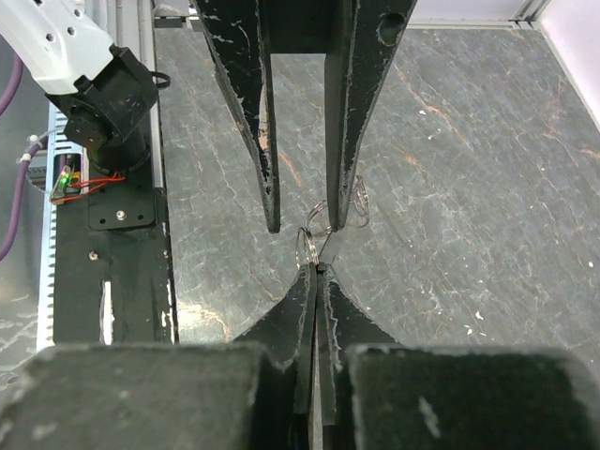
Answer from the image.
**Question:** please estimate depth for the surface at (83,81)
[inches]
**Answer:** Approximately 14.1 inches

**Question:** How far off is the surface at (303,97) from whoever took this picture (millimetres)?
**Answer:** Approximately 594 millimetres

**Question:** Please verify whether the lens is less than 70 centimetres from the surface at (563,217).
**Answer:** Yes

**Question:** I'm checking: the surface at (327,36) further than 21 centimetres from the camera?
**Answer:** No

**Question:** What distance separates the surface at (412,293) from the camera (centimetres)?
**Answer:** Approximately 48.7 centimetres

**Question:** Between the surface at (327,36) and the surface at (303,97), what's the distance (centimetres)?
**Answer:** Approximately 44.3 centimetres

